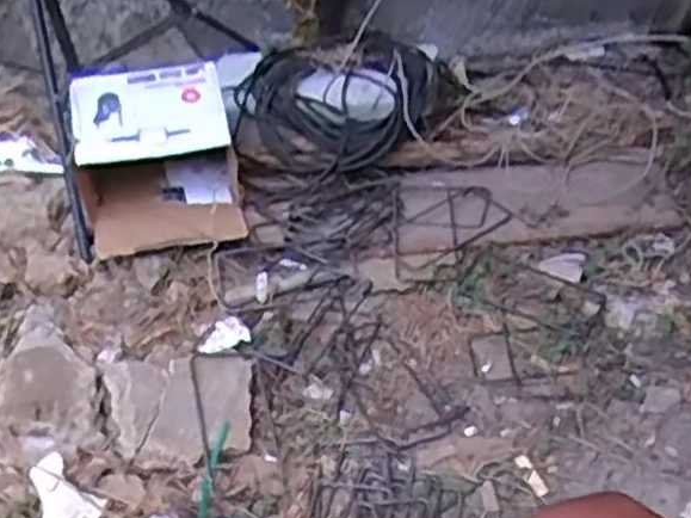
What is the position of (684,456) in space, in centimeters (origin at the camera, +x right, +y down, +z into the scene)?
(39.5, 23.0, 101.0)

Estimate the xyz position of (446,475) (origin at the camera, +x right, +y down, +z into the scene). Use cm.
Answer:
(11.6, 24.8, 99.3)

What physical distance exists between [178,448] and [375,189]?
534 mm

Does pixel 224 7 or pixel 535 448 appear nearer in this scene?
pixel 535 448

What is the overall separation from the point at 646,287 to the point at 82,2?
3.369ft

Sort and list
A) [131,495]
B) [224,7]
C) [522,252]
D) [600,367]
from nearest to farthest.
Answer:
[131,495], [600,367], [522,252], [224,7]

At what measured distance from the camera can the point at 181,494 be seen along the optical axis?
972 mm

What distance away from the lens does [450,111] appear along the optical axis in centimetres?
146.2

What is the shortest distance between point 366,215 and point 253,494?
1.595 feet

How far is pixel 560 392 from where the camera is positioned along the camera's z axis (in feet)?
3.523

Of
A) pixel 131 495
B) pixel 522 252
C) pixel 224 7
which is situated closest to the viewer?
pixel 131 495

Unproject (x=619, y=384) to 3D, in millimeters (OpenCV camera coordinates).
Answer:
(341, 156, 1082)

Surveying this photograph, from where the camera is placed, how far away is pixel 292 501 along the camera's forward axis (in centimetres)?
98.0

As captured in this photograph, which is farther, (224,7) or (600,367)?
(224,7)

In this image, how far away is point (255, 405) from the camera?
105.9 cm

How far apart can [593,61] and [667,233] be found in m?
0.467

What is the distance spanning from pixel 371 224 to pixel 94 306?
408 millimetres

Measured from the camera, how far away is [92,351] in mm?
1104

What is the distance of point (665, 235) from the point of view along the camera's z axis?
1.282 metres

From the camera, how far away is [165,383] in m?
1.050

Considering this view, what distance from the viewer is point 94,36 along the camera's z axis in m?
1.567

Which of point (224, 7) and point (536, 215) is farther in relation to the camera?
point (224, 7)

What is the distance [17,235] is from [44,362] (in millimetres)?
292
